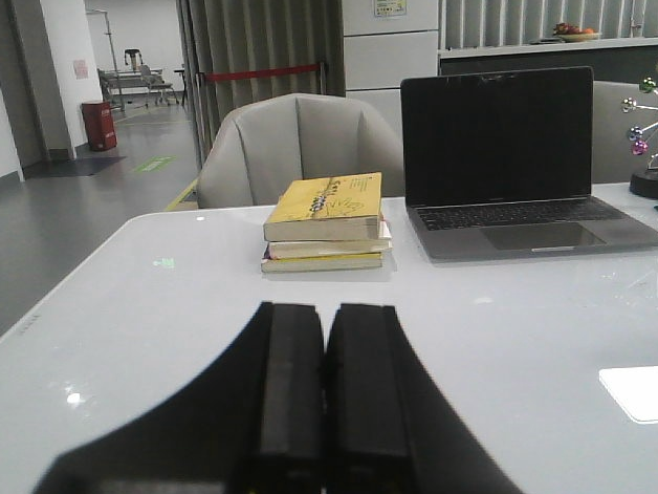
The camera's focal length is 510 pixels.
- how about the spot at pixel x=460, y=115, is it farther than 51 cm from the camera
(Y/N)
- Y
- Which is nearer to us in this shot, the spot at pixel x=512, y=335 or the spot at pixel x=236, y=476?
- the spot at pixel x=236, y=476
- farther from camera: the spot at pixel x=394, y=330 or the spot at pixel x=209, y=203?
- the spot at pixel x=209, y=203
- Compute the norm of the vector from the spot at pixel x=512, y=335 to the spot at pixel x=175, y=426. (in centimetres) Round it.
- 47 cm
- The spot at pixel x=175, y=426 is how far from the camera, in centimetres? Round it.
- 7 cm
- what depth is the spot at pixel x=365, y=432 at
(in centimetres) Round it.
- 7 cm
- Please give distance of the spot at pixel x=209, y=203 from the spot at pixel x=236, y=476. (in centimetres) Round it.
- 105 cm
